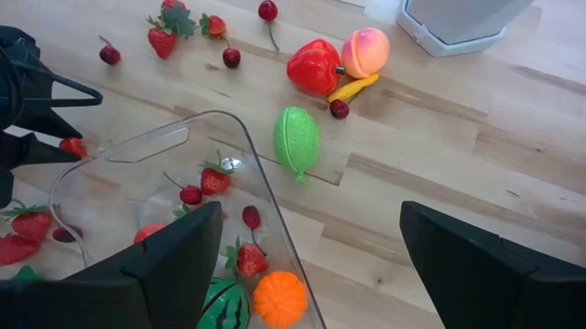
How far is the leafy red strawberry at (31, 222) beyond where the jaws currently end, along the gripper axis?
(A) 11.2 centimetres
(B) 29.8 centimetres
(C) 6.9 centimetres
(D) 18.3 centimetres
D

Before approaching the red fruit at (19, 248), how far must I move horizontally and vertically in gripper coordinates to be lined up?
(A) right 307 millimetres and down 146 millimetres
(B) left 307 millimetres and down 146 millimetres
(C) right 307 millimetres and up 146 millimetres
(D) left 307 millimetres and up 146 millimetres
B

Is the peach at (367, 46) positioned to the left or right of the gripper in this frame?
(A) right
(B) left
A

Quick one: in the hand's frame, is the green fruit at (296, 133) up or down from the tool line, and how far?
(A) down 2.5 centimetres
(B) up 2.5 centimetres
A

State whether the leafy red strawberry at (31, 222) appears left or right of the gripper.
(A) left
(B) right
A

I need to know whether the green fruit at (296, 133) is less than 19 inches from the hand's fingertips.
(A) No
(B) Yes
B

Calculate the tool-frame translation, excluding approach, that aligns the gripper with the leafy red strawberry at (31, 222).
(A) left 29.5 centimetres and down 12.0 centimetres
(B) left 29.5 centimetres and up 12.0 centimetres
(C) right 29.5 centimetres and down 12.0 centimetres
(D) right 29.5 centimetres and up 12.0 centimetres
A

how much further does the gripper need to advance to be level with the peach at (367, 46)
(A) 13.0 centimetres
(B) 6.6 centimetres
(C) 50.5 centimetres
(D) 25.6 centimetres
D

